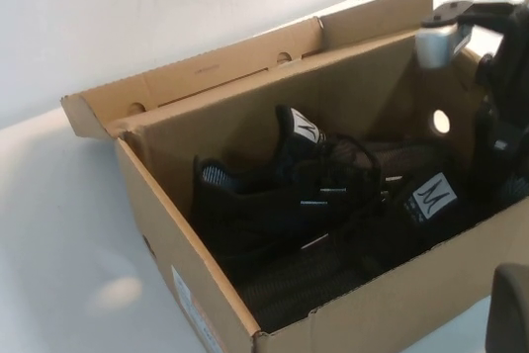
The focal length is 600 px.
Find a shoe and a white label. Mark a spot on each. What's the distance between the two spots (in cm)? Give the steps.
Shoe: at (253, 216), depth ≈ 46.3 cm
White label: at (436, 194), depth ≈ 48.2 cm
Difference in the image plane ≈ 14.6 cm
Depth difference = 48.2 − 46.3 = 1.9 cm
Distance = √(difference in the image plane² + depth difference²) = √(14.6² + 1.9²) = 14.7 cm
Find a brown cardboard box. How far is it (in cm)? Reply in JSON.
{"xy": [343, 67], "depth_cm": 54.0}
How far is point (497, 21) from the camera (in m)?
0.413
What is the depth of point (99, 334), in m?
0.466
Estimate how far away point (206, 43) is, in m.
0.763
